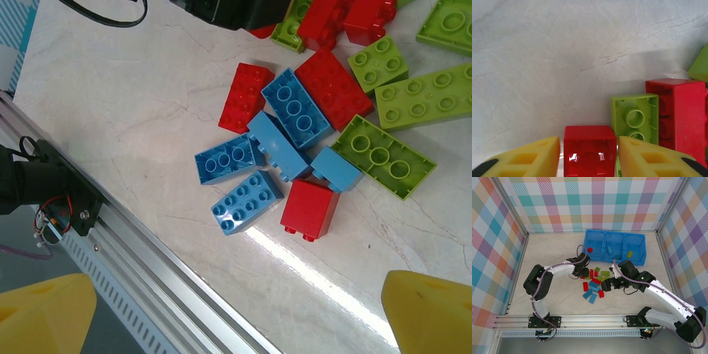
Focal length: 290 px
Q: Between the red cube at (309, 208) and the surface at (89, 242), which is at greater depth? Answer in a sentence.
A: When the red cube at (309, 208) and the surface at (89, 242) are compared by camera distance, the farther is the surface at (89, 242).
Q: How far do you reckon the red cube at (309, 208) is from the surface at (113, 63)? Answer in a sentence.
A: A string stretched from the red cube at (309, 208) to the surface at (113, 63) would measure 34.2 cm.
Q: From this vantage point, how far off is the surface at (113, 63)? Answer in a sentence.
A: The depth at the surface at (113, 63) is 40.2 cm.
